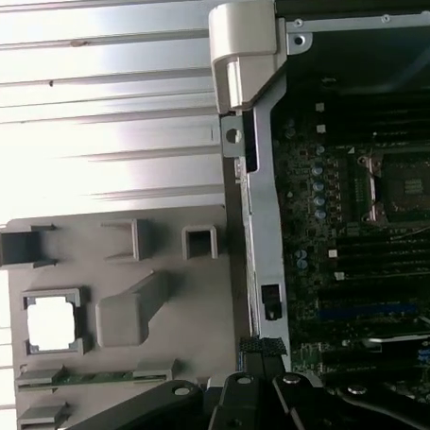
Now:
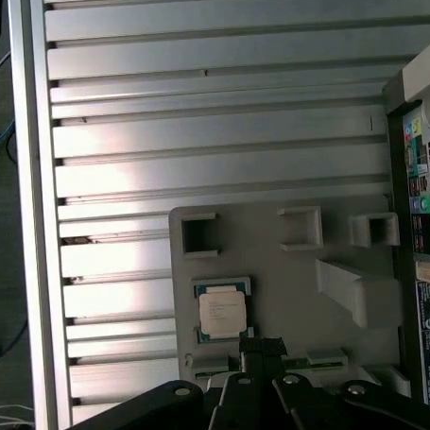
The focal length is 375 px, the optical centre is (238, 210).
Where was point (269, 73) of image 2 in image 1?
[113, 84]
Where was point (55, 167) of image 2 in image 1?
out of view
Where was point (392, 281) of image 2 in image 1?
[128, 299]
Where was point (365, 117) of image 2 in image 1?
[205, 127]
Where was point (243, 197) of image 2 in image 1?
[83, 207]
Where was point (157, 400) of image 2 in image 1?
on the gripper
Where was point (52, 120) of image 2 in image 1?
out of view
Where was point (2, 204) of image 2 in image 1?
out of view
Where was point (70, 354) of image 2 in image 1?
out of view
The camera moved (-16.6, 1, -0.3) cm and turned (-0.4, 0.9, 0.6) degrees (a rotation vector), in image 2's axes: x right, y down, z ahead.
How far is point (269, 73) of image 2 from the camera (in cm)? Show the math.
Match in image 1: (113, 84)
Lens distortion: small
Without the rotation = (113, 84) rotated by (0.4, -0.9, -0.6) degrees = (105, 82)
Disparity in x = 105 - 269 = -164 px
Pixels from centre = 105 - 238 = -133 px
Depth = (focal length * move right - pixels from centre * move ahead) / disparity = (375 * (-16.6) - (-133) * (-0.3)) / (-164) = (-6225 - 39.9) / (-164) = -6264.9 / (-164) = 38.2 cm
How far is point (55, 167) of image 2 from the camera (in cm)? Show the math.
Match in image 1: out of view, so can't triangulate
Estimated depth: about 37.4 cm
